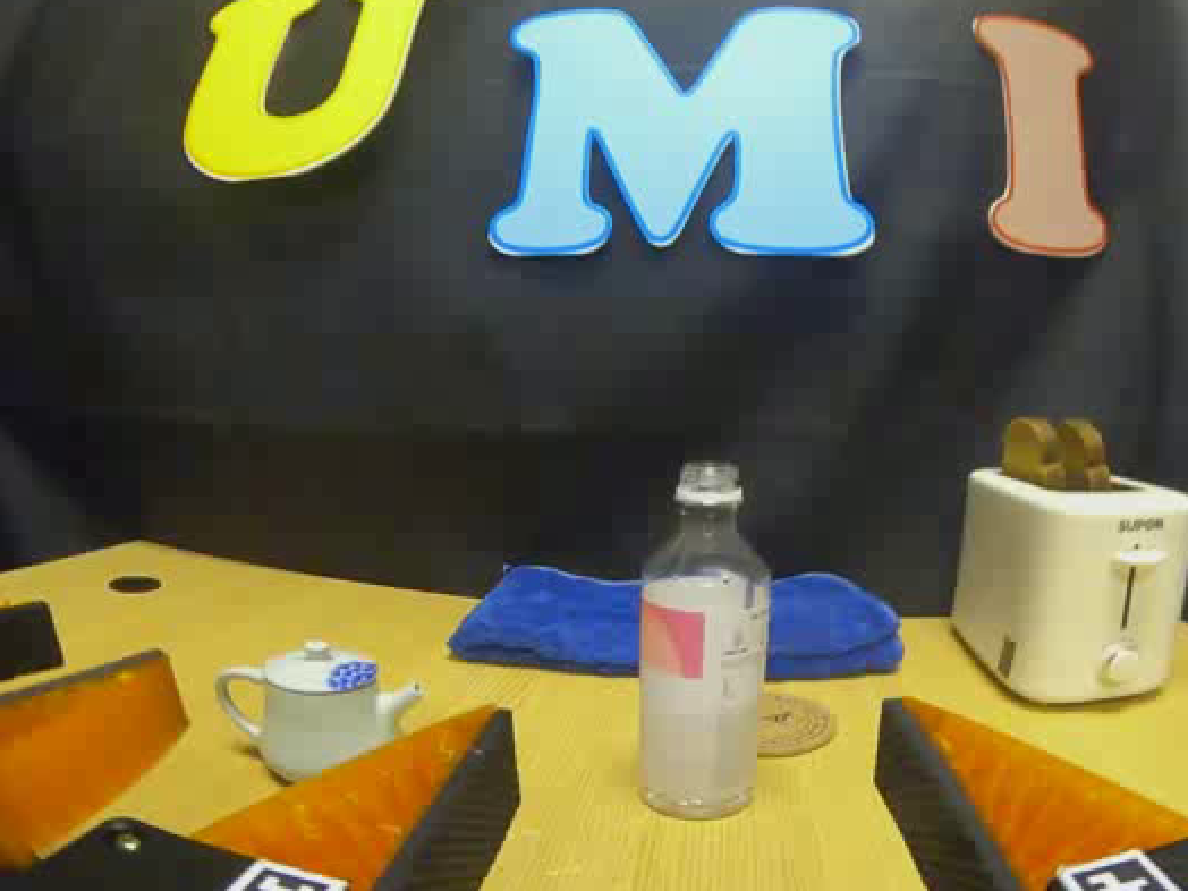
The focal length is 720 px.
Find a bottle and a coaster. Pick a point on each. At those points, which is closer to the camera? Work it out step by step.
Bottle: at (699, 651), depth ~ 29.5 cm
Coaster: at (790, 719), depth ~ 42.3 cm
Depths: 29.5 < 42.3
Closer: bottle
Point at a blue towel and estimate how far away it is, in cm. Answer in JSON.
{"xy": [558, 622], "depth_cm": 53.5}
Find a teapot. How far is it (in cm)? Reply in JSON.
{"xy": [327, 719], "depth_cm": 28.0}
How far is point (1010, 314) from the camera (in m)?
0.664
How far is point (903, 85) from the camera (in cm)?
66.1
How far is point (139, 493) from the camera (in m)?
0.644
